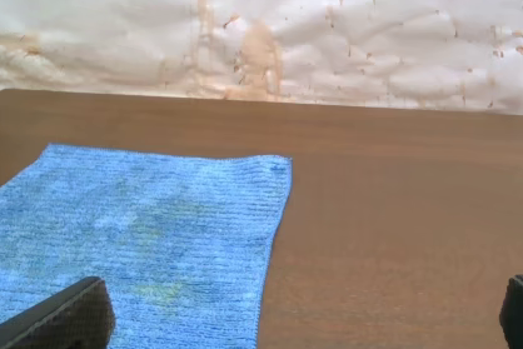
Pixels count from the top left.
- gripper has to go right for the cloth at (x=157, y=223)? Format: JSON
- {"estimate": false}
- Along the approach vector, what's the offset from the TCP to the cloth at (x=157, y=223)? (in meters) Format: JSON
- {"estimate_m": 0.224}
